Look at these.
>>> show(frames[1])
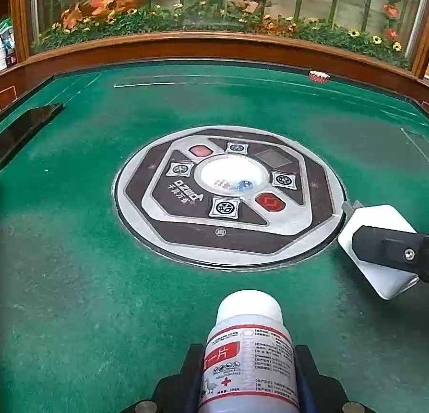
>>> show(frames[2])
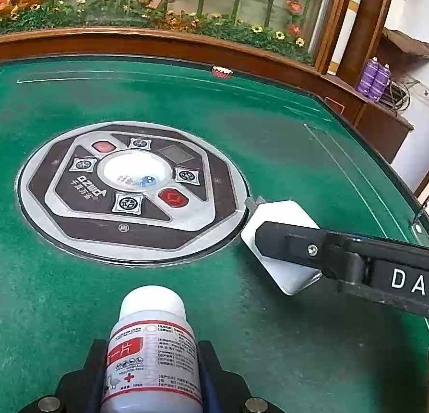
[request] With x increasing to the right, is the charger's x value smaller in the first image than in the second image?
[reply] no
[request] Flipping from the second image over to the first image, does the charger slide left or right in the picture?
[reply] right
